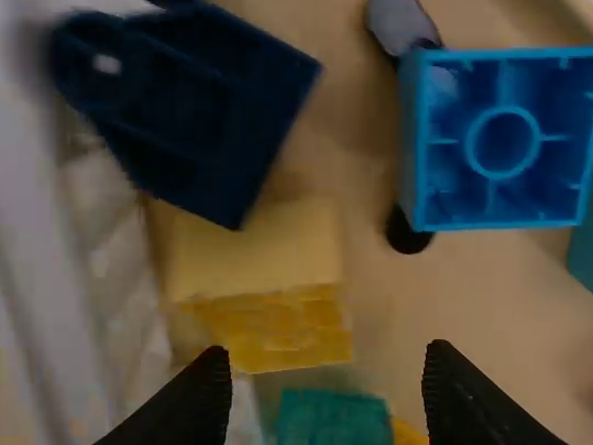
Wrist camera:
quick check: the spot at (259, 357) or the spot at (103, 1) closer to cam?
the spot at (103, 1)
How far off is the spot at (390, 151) from whoever took this picture? Roughly is fine.
103 mm
Which sits closer to the camera, the spot at (286, 223) or the spot at (239, 137), in this frame?
the spot at (239, 137)
Can you measure the spot at (390, 151) to the spot at (239, 137)? Roughly is fine.
45 mm
